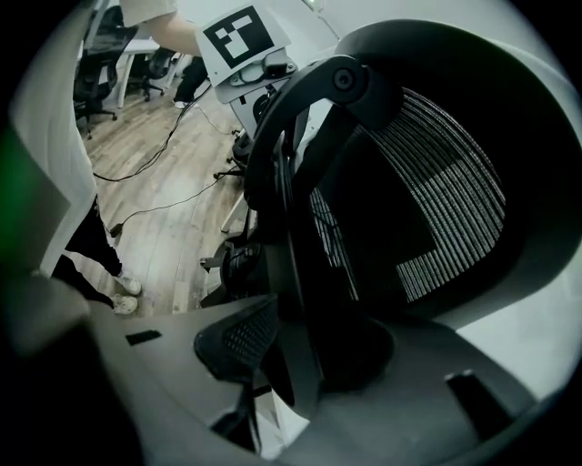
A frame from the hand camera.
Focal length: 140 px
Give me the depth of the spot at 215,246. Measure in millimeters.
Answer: 1010
